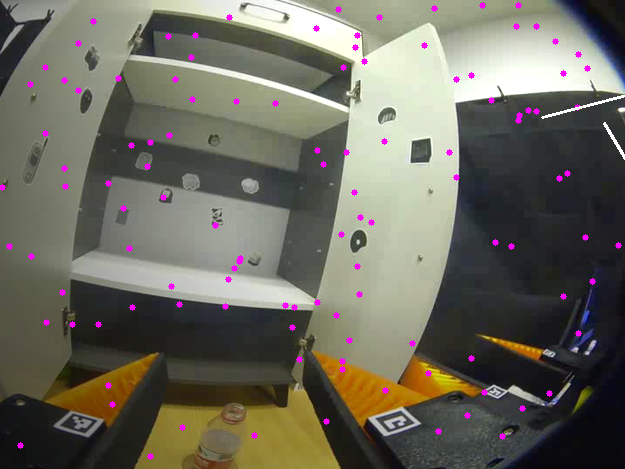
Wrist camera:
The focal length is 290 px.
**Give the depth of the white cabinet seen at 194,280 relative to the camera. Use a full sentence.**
From where the picture was taken, the white cabinet seen at 194,280 is about 0.501 m away.

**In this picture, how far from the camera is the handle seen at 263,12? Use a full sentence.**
The distance from the camera to the handle seen at 263,12 is 0.425 m.

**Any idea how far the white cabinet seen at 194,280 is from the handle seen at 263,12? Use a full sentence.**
The 3D distance between the white cabinet seen at 194,280 and the handle seen at 263,12 comes to 0.677 m.

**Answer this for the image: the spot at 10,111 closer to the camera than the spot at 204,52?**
yes

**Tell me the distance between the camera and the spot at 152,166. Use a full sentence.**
The spot at 152,166 lies at roughly 0.599 m from the camera.

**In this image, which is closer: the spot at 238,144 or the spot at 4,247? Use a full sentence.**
Between the spot at 238,144 and the spot at 4,247, the lens is nearest to the spot at 4,247.

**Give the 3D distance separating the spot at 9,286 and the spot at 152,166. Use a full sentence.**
The spot at 9,286 and the spot at 152,166 are 0.538 m apart.

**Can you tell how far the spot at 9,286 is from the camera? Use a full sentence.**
Along the camera's viewing axis, the spot at 9,286 is 0.143 m out.

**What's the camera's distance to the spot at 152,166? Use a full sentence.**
In this image, the depth of the spot at 152,166 is roughly 0.599 m.

